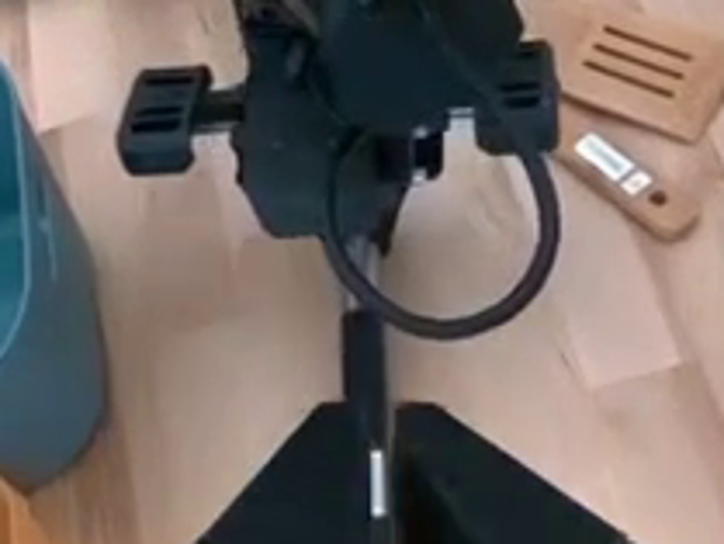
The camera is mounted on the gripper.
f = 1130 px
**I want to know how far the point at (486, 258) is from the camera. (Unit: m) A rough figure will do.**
0.52 m

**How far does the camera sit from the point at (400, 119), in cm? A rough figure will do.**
36 cm

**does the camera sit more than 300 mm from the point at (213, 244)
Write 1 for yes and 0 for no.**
1

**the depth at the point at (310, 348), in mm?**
517 mm

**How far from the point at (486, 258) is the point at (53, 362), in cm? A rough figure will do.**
20 cm

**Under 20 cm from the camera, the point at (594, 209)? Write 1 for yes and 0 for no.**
0

